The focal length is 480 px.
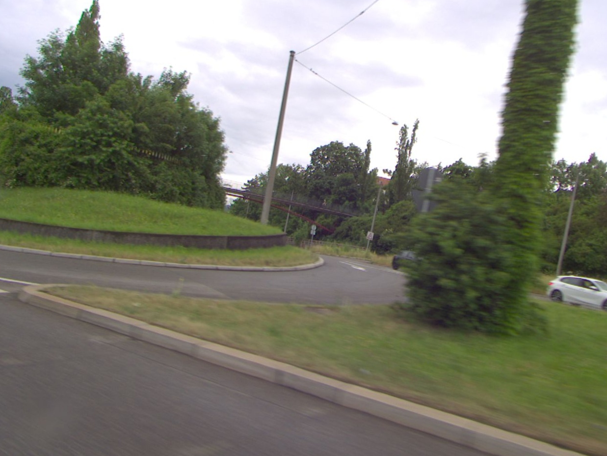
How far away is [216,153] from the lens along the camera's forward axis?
31.8 metres

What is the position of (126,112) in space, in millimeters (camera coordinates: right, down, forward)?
(-9520, -5954, 27076)

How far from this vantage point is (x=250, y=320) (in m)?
8.61

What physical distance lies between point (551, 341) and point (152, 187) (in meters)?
23.9

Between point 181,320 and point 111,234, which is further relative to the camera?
point 111,234

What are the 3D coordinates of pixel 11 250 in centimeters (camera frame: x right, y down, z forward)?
(-981, 76, 1688)

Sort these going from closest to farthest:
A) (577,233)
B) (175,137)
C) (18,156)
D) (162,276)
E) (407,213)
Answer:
(162,276)
(18,156)
(175,137)
(577,233)
(407,213)

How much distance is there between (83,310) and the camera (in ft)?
23.9

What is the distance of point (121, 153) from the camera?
85.0 ft

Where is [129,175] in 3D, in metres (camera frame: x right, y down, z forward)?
(-9.30, -2.68, 26.77)

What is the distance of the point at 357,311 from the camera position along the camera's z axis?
10.6 m

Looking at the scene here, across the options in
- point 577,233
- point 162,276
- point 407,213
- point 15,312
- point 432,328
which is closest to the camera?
point 15,312

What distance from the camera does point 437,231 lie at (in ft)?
29.0

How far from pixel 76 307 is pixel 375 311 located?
609cm

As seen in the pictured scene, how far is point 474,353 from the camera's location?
7381 mm

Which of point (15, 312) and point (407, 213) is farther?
point (407, 213)

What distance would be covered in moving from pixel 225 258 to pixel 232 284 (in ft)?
16.8

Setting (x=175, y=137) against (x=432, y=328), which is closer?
(x=432, y=328)

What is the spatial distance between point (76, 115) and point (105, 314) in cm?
2690

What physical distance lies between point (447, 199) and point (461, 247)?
1.29 metres

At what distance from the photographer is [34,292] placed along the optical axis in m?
8.37

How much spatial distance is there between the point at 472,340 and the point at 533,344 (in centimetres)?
125

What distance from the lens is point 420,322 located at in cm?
981
